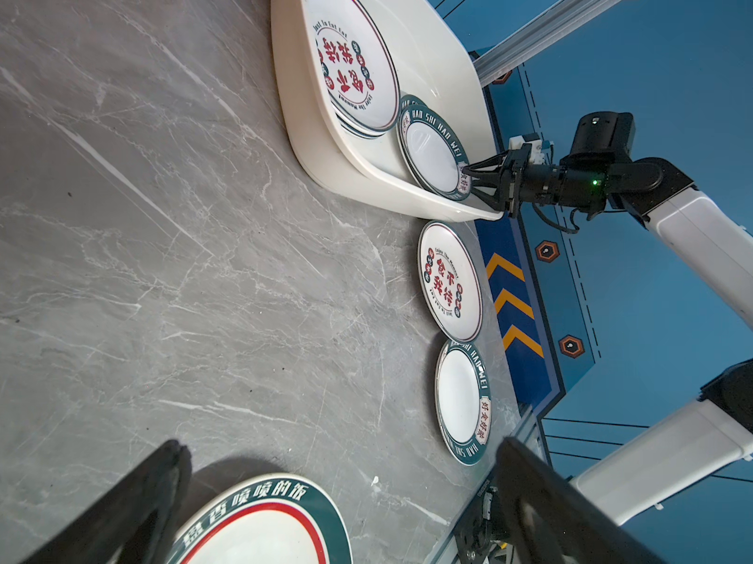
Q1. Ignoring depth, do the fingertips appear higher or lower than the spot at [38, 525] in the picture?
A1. The fingertips are higher in the picture.

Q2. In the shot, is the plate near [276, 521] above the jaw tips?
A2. No.

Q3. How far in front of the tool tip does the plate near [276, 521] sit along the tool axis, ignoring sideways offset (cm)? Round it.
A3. 9 cm along the approach axis.

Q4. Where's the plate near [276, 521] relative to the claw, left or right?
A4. I'd say left.

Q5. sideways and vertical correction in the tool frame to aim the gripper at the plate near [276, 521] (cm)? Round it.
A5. Shift 5 cm to the left and 20 cm down.

